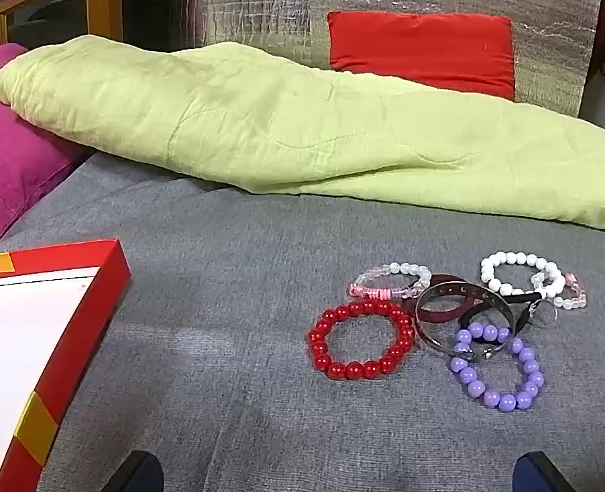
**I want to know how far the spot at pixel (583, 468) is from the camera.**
~145 mm

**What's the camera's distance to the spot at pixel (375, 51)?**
~822 mm

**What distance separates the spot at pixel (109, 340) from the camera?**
~235 mm

